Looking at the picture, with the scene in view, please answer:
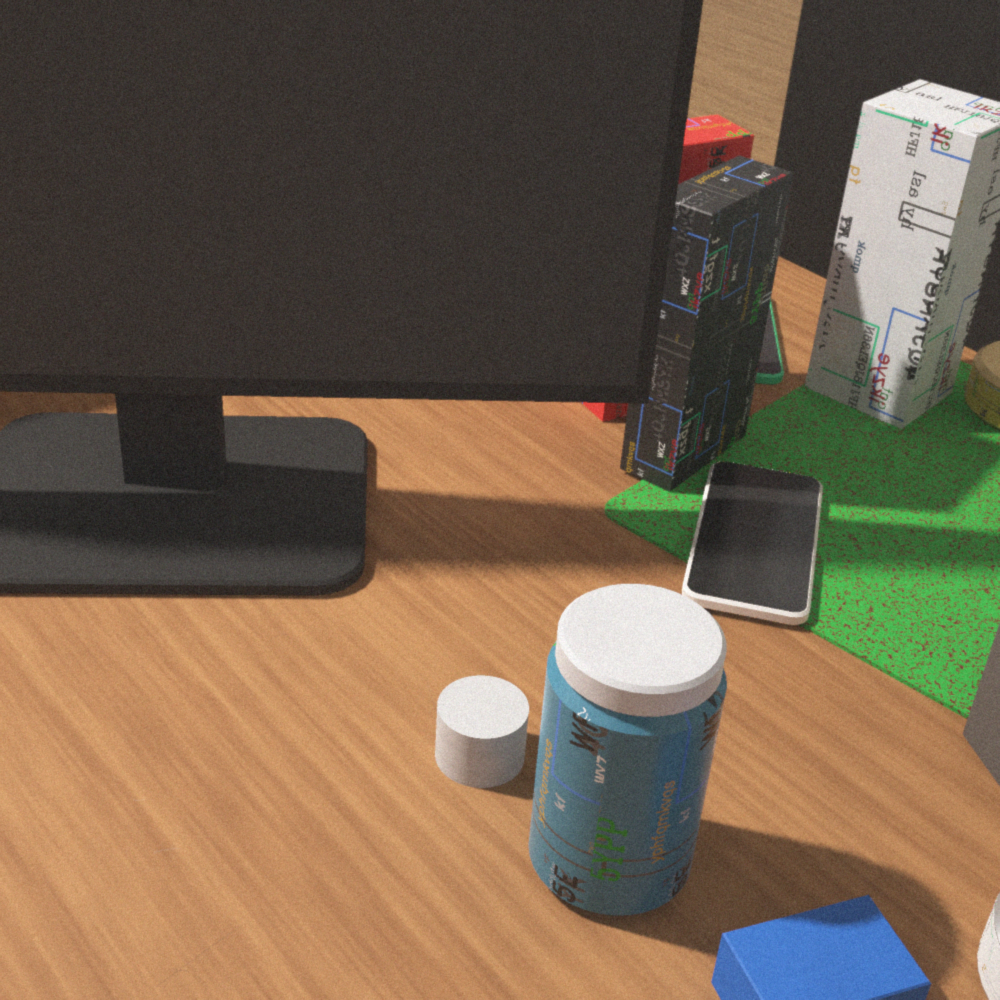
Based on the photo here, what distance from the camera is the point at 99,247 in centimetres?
71.2

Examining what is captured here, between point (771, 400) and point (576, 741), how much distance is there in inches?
18.49

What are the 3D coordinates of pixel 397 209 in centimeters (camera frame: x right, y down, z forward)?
(-5.2, -14.6, 71.1)

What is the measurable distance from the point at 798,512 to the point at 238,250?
35.0cm

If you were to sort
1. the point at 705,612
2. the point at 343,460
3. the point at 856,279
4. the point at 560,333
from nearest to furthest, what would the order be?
the point at 705,612 < the point at 560,333 < the point at 343,460 < the point at 856,279

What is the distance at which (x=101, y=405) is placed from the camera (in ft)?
2.930

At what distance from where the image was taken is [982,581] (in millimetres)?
789

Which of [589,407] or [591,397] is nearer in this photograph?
[591,397]

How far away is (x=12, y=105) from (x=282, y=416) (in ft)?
0.870

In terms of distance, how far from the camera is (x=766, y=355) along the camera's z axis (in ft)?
3.230

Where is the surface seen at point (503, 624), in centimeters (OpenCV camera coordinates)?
(0.2, 6.5, 73.7)

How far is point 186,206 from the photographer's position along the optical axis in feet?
2.307

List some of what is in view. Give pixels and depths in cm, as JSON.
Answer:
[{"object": "jar", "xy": [626, 747], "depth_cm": 52.5}, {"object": "cylinder", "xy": [481, 731], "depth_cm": 62.6}]

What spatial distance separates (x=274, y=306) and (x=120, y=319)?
0.264 feet

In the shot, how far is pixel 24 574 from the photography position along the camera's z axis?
732 millimetres

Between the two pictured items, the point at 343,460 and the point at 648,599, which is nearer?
the point at 648,599

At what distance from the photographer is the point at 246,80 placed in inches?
26.36

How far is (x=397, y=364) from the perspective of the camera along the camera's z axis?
0.761m
